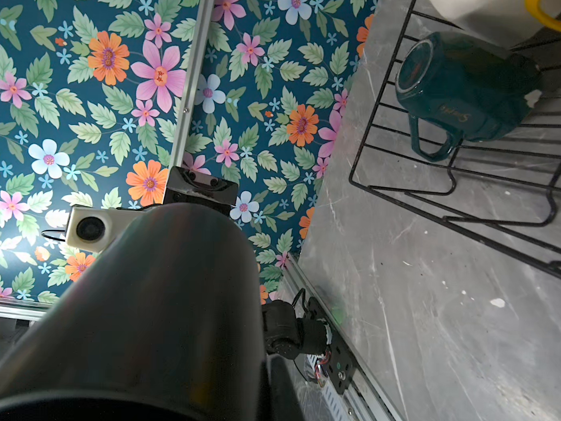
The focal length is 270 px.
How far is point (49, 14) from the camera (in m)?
0.597
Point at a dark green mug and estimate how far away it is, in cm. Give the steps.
Pixel: (467, 86)
Edges: (446, 32), (487, 140)
Apparent size = sqrt((487 - 446)^2 + (140 - 32)^2) = 116 px
Real size: about 11.6 cm
Depth = focal length * real size / apparent size = 270 * 11.6 / 116 = 27.0 cm
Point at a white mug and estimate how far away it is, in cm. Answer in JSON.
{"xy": [486, 9], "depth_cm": 25.8}
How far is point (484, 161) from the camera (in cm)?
32.3
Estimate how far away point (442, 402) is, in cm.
31.8
